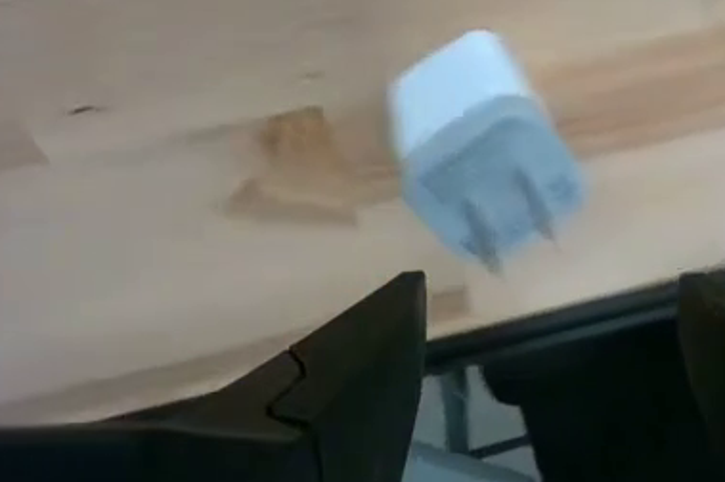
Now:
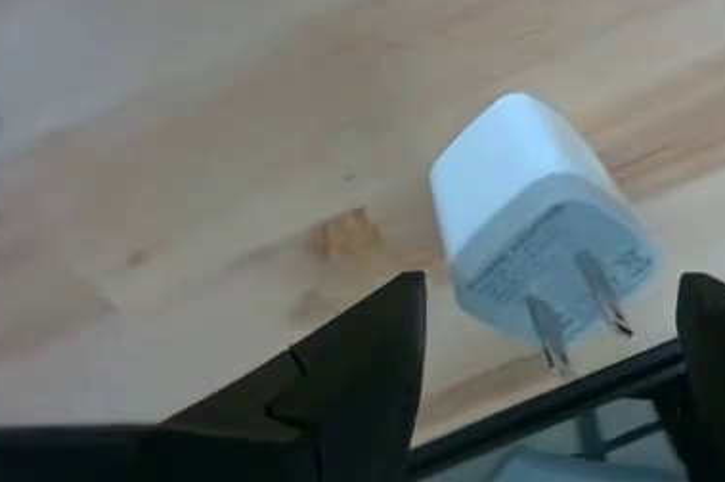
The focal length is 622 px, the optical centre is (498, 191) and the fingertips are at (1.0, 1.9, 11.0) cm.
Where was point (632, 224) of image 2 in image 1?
[567, 155]
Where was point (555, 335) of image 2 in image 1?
[489, 241]
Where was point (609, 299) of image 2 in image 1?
[535, 217]
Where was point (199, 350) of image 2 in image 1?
[122, 221]
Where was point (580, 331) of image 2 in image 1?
[511, 243]
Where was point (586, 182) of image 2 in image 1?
[535, 108]
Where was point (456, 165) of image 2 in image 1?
[419, 79]
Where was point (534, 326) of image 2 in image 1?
[470, 228]
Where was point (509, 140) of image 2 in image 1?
[471, 64]
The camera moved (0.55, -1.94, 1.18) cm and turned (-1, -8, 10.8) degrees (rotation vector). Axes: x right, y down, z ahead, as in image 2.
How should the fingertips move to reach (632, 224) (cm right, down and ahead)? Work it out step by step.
Match in image 1: (567, 155)
Lens distortion: small
With the camera's turn undone = (567, 155) rotated by (1, 8, -10.8) degrees = (647, 122)
Disparity in y = 122 - 224 = -102 px
Pixels from centre = 122 - 191 = -69 px
Depth = (focal length · move down - pixels from centre · move ahead) / disparity = (622 · (-1.94) - (-69) · 1.18) / (-102) = (-1206.68 - (-81.42)) / (-102) = -1125.26 / (-102) = 11.0 cm
Right of the camera = (x - centre x) · depth / focal length = (632 - 498) · 11.0 / 622 = 2.4 cm
Down from the camera = (y - centre y) · depth / focal length = (224 - 191) · 11.0 / 622 = 0.6 cm
Offset = (right, down, depth) - fingertips = (2.4, 0.6, 11.0) - (1.0, 1.9, 11.0) = (1.4, -1.3, 0.0) cm
Would closing now pinch that exact spot? maybe
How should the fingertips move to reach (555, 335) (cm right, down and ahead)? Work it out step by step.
Match in image 1: (489, 241)
Lens distortion: small
With the camera's turn undone = (489, 241) rotated by (1, 8, -10.8) degrees = (584, 223)
Disparity in y = 223 - 335 = -112 px
Pixels from centre = 223 - 191 = 32 px
Depth = (focal length · move down - pixels from centre · move ahead) / disparity = (622 · (-1.94) - 32 · 1.18) / (-112) = (-1206.68 - 37.76) / (-112) = -1244.44 / (-112) = 11.1 cm
Right of the camera = (x - centre x) · depth / focal length = (555 - 498) · 11.1 / 622 = 1.0 cm
Down from the camera = (y - centre y) · depth / focal length = (335 - 191) · 11.1 / 622 = 2.6 cm
Offset = (right, down, depth) - fingertips = (1.0, 2.6, 11.1) - (1.0, 1.9, 11.0) = (0.0, 0.7, 0.1) cm
Would closing now pinch that exact spot? yes
